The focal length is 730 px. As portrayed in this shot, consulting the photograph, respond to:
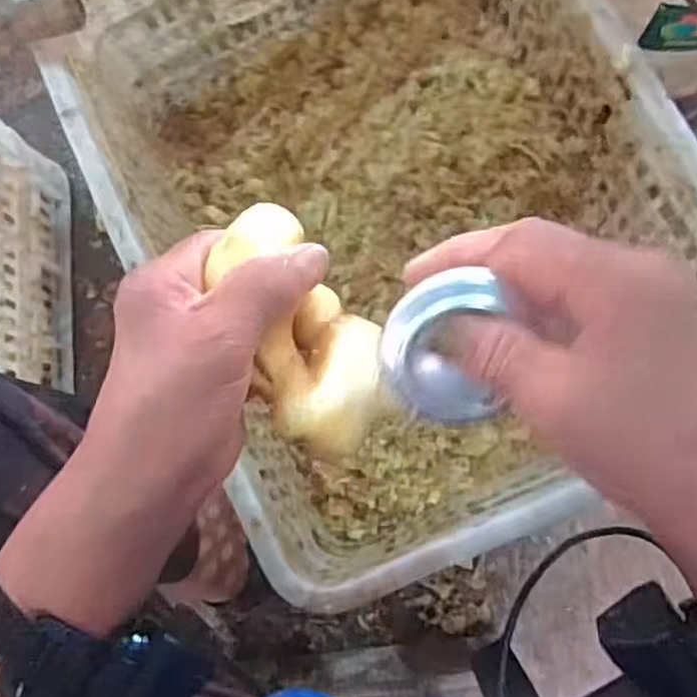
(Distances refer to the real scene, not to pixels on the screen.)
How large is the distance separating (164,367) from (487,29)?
19.26 inches

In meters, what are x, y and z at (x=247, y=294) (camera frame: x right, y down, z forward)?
(-0.041, -0.021, 0.287)

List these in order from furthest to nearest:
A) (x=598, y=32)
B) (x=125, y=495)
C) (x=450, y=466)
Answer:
(x=450, y=466) > (x=598, y=32) > (x=125, y=495)

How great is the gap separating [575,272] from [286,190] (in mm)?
485

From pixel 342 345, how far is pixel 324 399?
0.026 metres

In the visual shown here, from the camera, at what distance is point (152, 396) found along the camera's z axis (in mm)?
281

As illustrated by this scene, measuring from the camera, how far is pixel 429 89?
2.150 feet

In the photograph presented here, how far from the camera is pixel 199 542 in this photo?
598 millimetres

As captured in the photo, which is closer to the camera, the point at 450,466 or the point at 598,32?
the point at 598,32

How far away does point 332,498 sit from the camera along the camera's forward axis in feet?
2.110

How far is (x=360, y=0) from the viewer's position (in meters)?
0.712

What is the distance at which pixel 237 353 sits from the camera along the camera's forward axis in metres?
0.289

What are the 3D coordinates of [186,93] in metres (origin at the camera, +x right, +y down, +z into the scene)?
(-0.174, -0.270, 0.773)

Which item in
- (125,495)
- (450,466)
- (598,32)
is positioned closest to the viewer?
(125,495)

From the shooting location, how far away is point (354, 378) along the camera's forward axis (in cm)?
31.6

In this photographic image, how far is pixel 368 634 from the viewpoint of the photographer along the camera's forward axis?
0.711m

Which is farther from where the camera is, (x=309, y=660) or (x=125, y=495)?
(x=309, y=660)

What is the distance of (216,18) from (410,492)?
0.467 m

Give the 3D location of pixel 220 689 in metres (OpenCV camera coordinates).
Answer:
(-0.074, 0.194, 0.407)

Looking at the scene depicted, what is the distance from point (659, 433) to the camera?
0.790 ft

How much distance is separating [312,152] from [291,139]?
33mm

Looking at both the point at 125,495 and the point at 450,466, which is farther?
the point at 450,466

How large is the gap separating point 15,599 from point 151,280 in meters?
0.140
